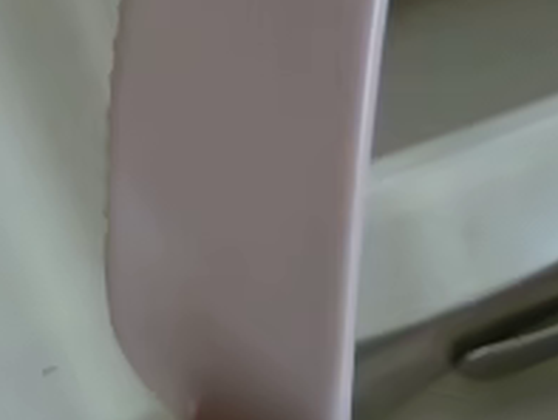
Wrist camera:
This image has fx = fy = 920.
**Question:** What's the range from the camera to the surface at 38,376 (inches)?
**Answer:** 8.3in from the camera.

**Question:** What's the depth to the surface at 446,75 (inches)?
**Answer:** I'd say 6.8in.

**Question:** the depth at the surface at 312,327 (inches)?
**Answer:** The surface at 312,327 sits about 3.1in away.

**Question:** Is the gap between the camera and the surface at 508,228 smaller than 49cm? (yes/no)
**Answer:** Yes.

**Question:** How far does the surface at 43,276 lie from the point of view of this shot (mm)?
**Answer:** Its depth is about 202mm.

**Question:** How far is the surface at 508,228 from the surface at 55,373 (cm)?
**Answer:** About 11.2cm, straight-line.

